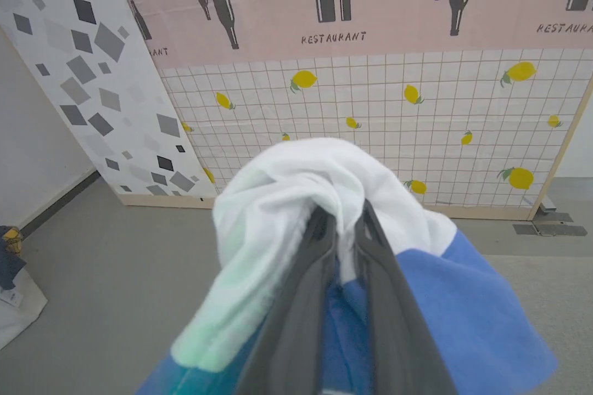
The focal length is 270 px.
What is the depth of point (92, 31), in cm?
77.9
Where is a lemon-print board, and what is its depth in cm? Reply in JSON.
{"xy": [452, 97], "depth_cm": 77.4}
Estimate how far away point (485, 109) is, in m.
0.780
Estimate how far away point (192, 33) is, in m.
0.755
